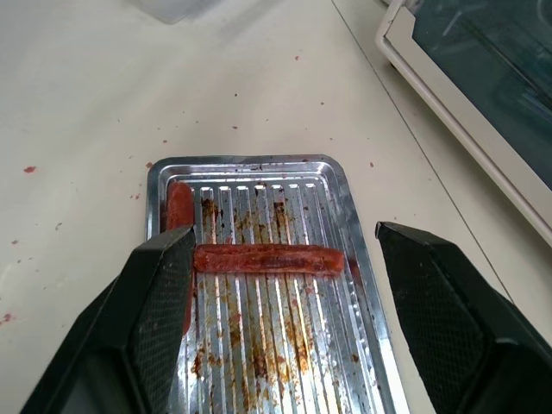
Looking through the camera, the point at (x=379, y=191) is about 26.6 cm away.
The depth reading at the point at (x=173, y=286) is 7.8 cm.
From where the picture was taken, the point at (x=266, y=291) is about 21.3 cm away.
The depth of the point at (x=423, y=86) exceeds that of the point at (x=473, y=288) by 22.2 cm.
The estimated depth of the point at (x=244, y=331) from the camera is 20.0 cm.
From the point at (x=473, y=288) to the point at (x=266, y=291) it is 15.9 cm.
